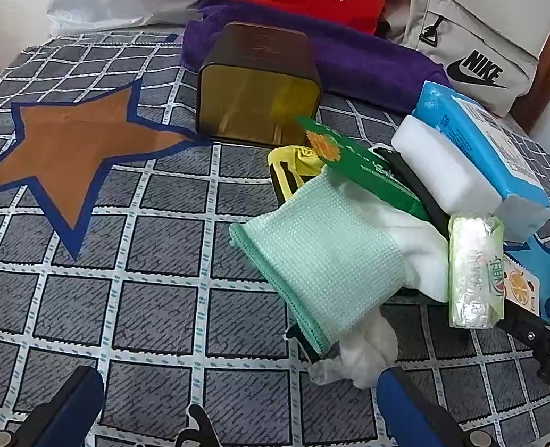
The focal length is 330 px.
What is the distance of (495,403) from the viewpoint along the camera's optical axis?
0.471ft

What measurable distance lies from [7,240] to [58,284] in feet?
0.169

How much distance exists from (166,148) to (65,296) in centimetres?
12.1

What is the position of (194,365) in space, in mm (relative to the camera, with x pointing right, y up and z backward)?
(-34, -60, -127)

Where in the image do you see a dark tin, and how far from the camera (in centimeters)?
(257, 93), 20.4 centimeters

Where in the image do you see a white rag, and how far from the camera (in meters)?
[369, 354], 0.130 meters

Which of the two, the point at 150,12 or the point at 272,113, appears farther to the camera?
the point at 150,12

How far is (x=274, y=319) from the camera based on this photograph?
150 mm

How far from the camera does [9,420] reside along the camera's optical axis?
8.4cm

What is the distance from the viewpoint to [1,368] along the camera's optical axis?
3.87 inches

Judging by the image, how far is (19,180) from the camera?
6.66 inches

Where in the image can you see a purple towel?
[353,61]

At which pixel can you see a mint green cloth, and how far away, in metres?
[321, 263], 0.139 metres

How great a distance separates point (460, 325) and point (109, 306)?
0.165m

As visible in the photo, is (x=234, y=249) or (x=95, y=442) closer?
(x=95, y=442)

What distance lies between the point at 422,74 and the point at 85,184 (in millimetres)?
466

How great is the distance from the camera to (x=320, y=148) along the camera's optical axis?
149 mm

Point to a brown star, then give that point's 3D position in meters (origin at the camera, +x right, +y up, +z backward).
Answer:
[71,157], at (-0.136, 0.051, -0.190)

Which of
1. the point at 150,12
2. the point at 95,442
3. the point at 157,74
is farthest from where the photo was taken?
the point at 150,12

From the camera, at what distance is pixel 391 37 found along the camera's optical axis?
18.73 inches

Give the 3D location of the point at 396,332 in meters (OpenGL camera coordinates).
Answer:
(0.068, -0.057, -0.163)

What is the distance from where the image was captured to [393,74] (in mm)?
409
